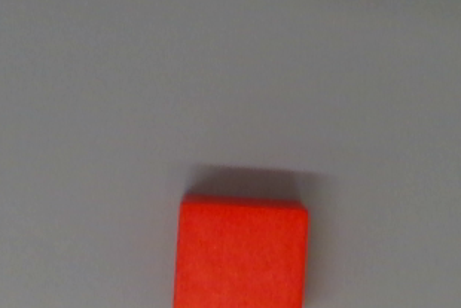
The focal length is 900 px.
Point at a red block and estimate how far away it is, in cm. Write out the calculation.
Position in the image: (240, 247)
Edge pixels: (178, 260), (304, 269)
Size in pixels = √((304 - 178)² + (269 - 260)²) = 126 px
True size ≈ 4.3 cm
Depth = focal length · true size / size in pixels = 900 · 4.3 / 126 = 30.7 cm
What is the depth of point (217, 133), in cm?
32.7
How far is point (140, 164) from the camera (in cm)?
32.8
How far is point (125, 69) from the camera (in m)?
0.326
